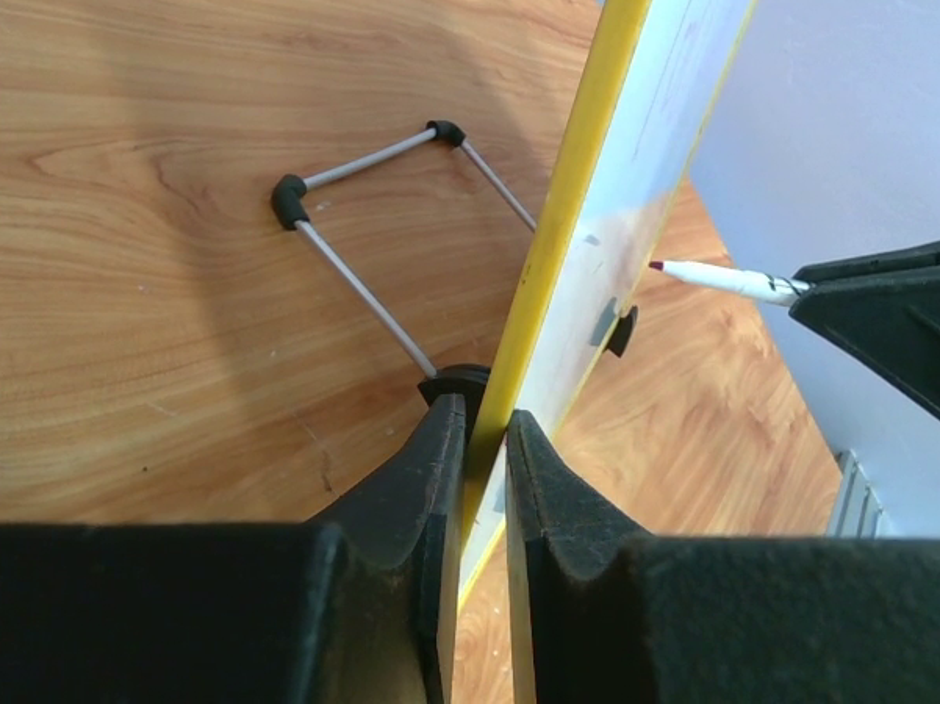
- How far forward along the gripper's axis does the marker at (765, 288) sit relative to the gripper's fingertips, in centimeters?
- 9 centimeters from the fingertips.
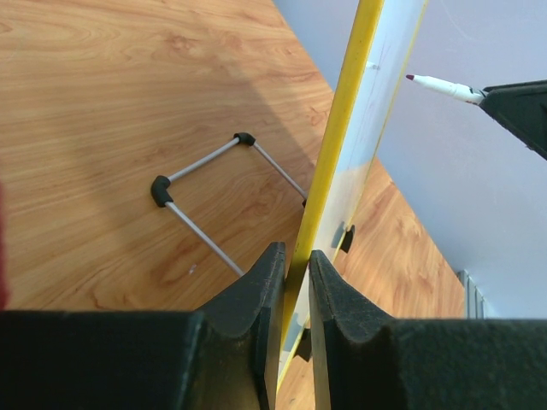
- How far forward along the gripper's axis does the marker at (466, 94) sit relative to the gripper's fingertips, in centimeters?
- 14 centimeters from the fingertips.
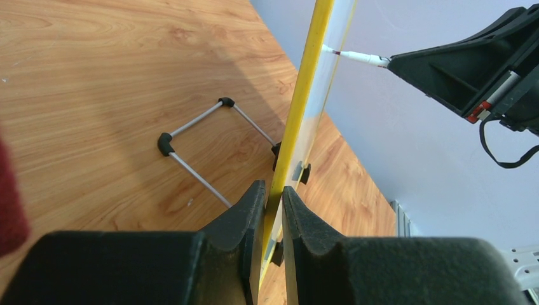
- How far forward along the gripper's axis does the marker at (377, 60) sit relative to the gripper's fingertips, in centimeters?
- 16 centimeters from the fingertips.
